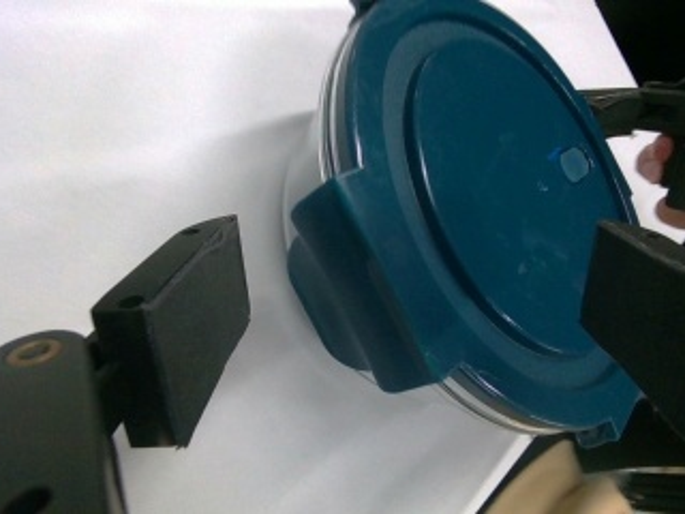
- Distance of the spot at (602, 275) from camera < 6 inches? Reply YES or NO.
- YES
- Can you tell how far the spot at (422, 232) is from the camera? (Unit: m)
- 0.11 metres
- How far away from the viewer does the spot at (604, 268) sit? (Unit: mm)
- 95 millimetres
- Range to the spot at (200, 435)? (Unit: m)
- 0.13 metres
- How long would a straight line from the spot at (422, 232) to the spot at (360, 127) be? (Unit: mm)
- 30 millimetres
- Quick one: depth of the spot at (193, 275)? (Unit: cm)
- 8 centimetres
